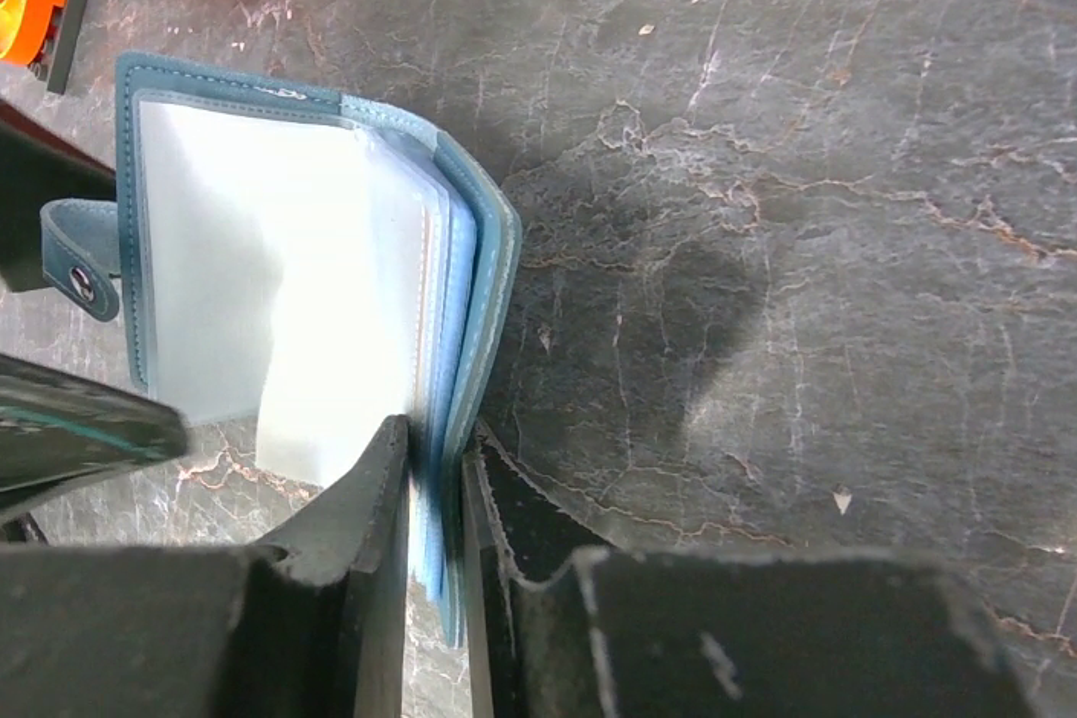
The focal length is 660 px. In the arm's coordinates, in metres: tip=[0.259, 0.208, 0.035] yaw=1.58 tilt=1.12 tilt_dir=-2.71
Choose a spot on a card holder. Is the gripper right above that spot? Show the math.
Card holder: at (309, 232)
Where the gripper would land: (510, 424)
Offset right in the image: about -0.035 m
Offset up in the image: about 0.048 m
Image right, in the arm's axes = (cos(yaw), sin(yaw)) = (cos(1.58), sin(1.58)) = (-0.009, 1.000)
Image up, in the arm's axes = (-sin(yaw), cos(yaw)) = (-1.000, -0.009)
Move = offset right * image right + offset up * image up = -0.035 * (-0.009, 1.000) + 0.048 * (-1.000, -0.009) = (-0.048, -0.035) m
Goal = tip + move = (0.259, 0.208) + (-0.048, -0.035) = (0.211, 0.173) m
Distance to move = sqrt((-0.048)^2 + (-0.035)^2) = 0.059 m
Lined up (within 0.02 m)? 0.059 >= 0.02, so no
